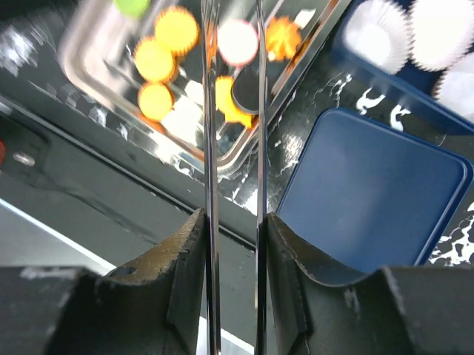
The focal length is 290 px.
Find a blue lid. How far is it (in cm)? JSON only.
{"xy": [374, 194], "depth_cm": 34.4}
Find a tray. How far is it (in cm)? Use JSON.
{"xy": [409, 88], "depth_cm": 27.1}
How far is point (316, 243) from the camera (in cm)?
36.1
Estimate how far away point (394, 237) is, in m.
0.35
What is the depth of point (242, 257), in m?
0.38
